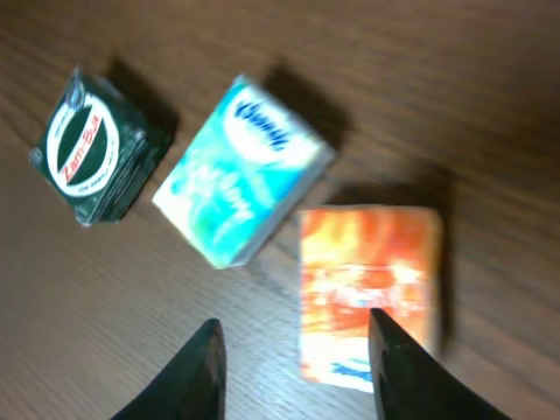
closer to camera (point 121,189 vs point 378,63): point 378,63
Distance (point 378,63, point 121,189): 14.6 cm
spatial distance point 483,301 to point 323,81: 12.0 cm
